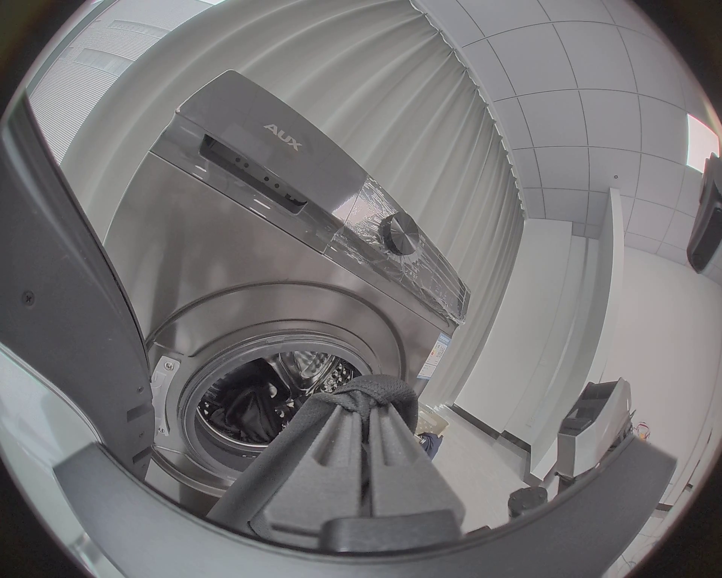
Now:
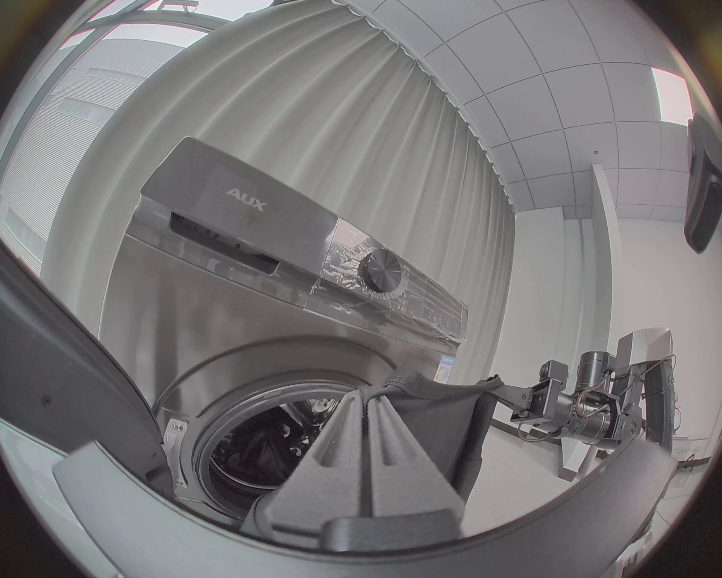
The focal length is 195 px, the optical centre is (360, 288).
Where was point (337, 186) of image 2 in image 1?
[356, 156]
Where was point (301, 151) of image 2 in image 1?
[325, 116]
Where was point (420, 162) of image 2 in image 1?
[442, 148]
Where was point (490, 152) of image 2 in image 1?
[511, 154]
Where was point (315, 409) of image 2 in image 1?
[303, 374]
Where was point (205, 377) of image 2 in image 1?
[207, 313]
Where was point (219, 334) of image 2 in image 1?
[230, 267]
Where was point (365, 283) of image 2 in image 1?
[384, 241]
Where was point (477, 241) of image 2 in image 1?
[483, 237]
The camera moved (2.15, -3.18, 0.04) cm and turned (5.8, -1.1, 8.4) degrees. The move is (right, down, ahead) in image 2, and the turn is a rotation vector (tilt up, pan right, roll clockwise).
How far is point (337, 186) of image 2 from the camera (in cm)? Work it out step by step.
Match in image 1: (356, 156)
Lens distortion: too large to triangulate
Depth: about 76.5 cm
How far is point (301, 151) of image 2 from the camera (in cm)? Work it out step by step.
Match in image 1: (325, 116)
Lens distortion: too large to triangulate
Depth: about 66.1 cm
